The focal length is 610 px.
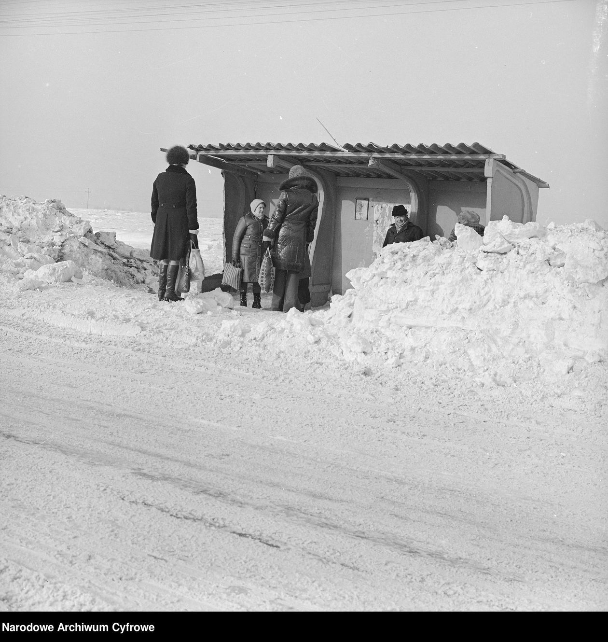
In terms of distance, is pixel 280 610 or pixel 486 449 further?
pixel 486 449

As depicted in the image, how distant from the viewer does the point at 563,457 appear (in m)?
3.89

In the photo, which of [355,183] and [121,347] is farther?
[355,183]

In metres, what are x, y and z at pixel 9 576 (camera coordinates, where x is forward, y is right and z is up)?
(2.52, -1.21, -1.05)

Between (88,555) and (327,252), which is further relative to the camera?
(327,252)

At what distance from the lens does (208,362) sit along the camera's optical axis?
5559mm

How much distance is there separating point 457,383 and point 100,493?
308cm

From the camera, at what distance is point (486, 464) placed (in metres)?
3.76

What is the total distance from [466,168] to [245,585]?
24.8 ft

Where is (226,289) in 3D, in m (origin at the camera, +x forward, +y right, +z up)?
(10.81, -1.37, 0.55)

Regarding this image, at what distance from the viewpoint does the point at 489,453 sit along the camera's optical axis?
3912 mm

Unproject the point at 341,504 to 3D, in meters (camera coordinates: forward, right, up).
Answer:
(3.22, 0.20, -0.97)

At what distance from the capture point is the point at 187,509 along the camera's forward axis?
3094 millimetres

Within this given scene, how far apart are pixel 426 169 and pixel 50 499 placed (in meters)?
7.53

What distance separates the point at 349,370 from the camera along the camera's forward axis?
5.43 meters

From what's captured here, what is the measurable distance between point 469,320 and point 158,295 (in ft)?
13.6

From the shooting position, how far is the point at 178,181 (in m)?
7.75

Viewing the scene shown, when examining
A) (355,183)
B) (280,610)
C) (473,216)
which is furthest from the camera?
(355,183)

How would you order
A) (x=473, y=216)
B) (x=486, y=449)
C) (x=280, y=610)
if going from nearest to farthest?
(x=280, y=610)
(x=486, y=449)
(x=473, y=216)

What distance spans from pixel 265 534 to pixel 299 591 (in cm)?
44

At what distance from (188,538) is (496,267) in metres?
4.67

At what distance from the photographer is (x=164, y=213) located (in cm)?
781

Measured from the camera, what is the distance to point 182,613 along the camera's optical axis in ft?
7.75
